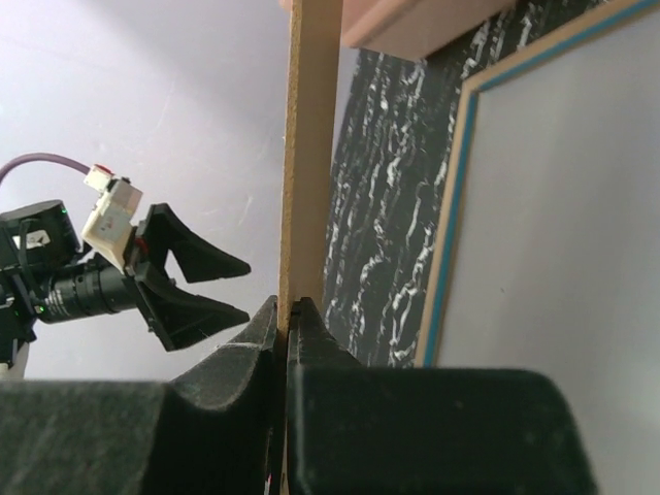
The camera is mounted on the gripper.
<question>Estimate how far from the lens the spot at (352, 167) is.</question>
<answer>781 mm</answer>
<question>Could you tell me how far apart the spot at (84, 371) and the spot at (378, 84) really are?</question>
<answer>718 mm</answer>
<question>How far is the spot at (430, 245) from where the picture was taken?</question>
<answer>510 mm</answer>
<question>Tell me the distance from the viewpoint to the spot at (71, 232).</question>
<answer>423 mm</answer>
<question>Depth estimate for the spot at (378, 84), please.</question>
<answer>750 mm</answer>
